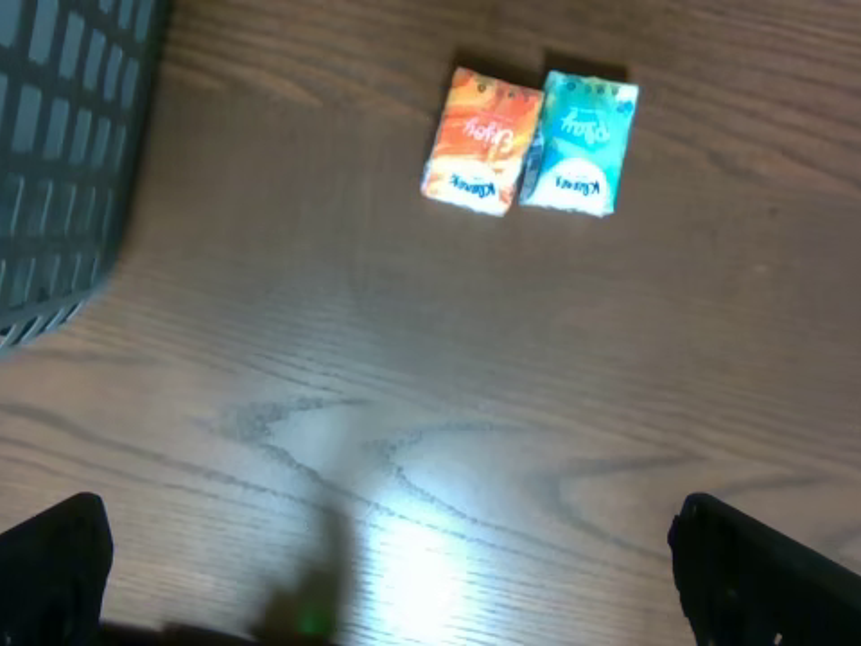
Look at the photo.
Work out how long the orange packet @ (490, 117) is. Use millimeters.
73 millimeters
